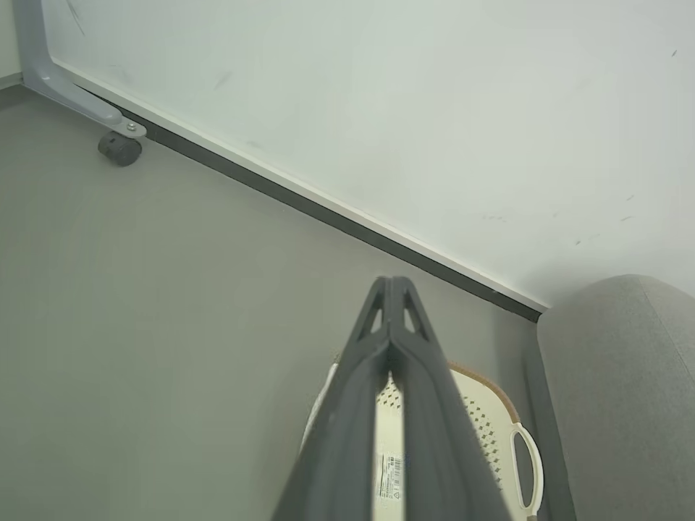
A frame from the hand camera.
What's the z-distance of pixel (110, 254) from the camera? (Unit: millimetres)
~553 millimetres
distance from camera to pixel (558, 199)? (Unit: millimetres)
~634 millimetres
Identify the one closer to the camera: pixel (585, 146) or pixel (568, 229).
pixel (585, 146)
